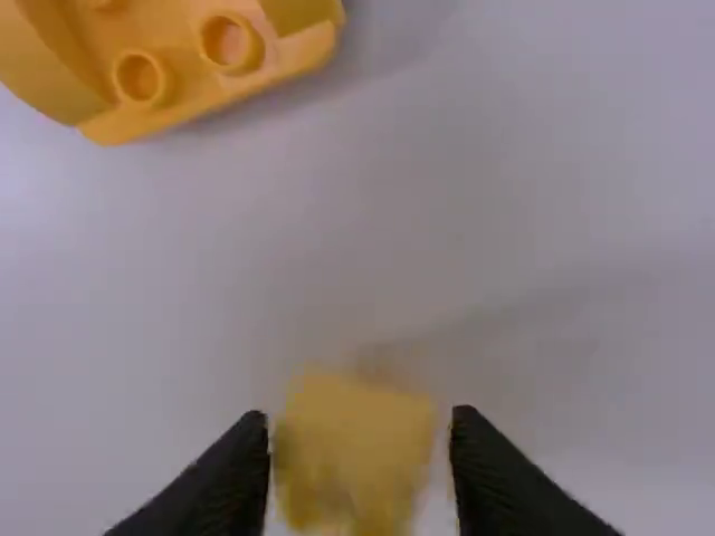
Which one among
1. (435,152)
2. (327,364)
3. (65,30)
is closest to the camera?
(65,30)

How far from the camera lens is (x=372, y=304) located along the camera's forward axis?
111 mm

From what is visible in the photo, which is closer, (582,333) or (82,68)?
(82,68)

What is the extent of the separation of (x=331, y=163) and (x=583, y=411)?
0.094 metres

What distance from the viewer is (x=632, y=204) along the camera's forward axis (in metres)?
0.099

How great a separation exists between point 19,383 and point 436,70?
14.1cm

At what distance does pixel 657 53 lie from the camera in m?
0.088

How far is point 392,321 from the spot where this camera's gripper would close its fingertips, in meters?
0.029

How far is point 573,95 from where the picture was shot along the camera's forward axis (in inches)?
3.61

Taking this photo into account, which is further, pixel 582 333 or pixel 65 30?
pixel 582 333

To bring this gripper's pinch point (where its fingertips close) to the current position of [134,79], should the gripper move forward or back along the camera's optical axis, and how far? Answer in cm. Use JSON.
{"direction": "back", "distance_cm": 2.1}

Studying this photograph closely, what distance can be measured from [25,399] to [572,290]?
0.509 ft

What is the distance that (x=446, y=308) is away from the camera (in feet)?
0.362

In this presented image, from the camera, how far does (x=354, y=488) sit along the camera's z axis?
0.084 m

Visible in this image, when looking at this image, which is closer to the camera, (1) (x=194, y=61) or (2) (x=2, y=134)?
(1) (x=194, y=61)

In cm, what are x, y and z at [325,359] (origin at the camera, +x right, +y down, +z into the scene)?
(-0.9, 2.3, 11.7)

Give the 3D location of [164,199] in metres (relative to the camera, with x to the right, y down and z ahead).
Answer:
(-0.046, -0.018, 0.104)

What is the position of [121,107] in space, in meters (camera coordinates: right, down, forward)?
(-0.042, -0.029, 0.076)

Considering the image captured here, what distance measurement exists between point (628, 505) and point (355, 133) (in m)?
0.133

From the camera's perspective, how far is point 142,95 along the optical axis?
7.6 centimetres

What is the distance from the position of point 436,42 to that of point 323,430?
0.084m

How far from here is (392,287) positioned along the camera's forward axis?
109 mm

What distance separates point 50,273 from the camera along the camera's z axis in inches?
4.42

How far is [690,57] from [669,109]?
1.0 centimetres

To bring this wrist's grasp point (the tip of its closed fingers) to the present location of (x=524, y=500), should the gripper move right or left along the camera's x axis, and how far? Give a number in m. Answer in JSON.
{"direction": "right", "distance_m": 0.021}

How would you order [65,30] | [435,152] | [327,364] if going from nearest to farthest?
[65,30] < [435,152] < [327,364]

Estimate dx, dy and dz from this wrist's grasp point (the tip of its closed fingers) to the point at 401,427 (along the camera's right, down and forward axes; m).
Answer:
(0.008, -0.004, -0.007)
